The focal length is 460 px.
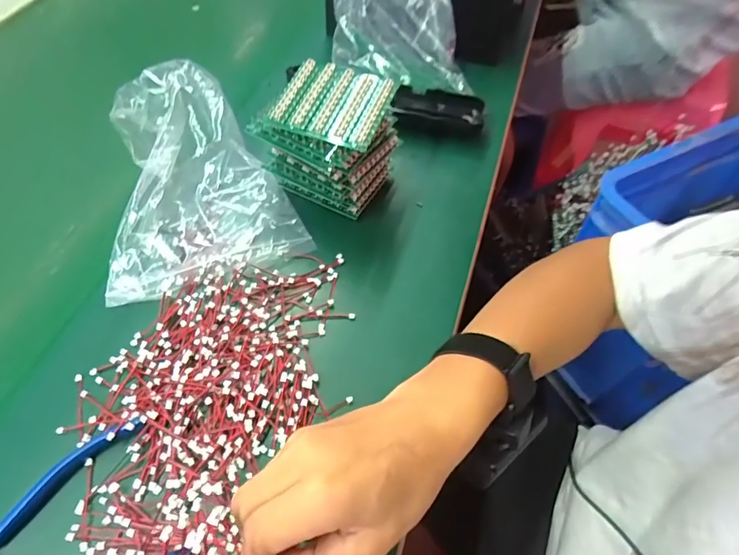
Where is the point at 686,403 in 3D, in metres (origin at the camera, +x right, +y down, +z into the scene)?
(0.221, 0.089, 0.313)

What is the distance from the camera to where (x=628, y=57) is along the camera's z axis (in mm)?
975

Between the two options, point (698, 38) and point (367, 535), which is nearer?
point (367, 535)

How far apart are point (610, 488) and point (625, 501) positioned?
15 millimetres

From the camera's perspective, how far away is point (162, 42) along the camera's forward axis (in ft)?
4.08

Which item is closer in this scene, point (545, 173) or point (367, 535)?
point (367, 535)

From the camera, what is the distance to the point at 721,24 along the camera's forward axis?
2.957 ft

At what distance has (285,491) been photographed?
205 millimetres

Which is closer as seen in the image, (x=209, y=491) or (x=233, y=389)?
(x=209, y=491)

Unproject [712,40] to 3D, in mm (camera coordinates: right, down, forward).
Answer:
(680, -466, 938)

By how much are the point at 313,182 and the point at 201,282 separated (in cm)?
13.3

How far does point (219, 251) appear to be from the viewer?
1.359ft

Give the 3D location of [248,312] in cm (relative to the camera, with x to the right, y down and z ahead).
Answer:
(-10.0, 3.0, 37.6)

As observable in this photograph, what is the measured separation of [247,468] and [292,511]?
0.398 ft

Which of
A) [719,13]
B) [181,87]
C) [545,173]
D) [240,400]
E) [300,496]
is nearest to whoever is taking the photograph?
[300,496]

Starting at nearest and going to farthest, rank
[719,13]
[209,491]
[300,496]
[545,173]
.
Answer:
[300,496]
[209,491]
[719,13]
[545,173]

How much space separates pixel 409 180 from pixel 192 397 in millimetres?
303

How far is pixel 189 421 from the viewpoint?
0.32 m

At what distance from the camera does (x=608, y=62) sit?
3.254 ft

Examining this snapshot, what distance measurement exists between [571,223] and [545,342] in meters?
0.57

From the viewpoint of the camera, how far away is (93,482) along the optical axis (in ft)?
0.98

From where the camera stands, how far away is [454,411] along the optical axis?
0.25m

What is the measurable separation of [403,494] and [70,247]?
0.96m
